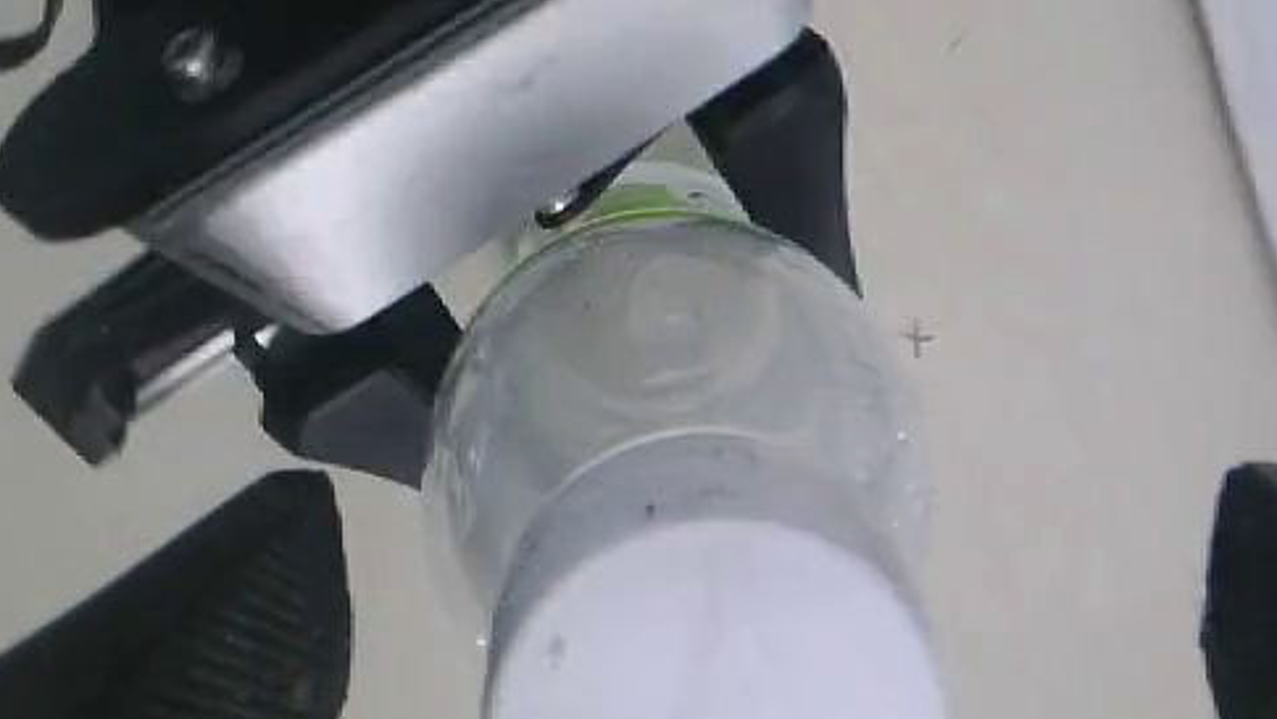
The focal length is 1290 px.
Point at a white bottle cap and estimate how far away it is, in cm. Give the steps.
Pixel: (714, 707)
Opposite edges: (491, 659), (933, 659)
Span in pixels = 933 − 491 = 442 px
Physical span ≈ 3.8 cm
Distance from the camera = focal length × physical span ÷ span in pixels = 1290 × 3.8 ÷ 442 = 11.1 cm
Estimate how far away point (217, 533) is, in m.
0.102
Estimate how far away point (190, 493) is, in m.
0.324
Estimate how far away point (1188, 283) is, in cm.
36.1
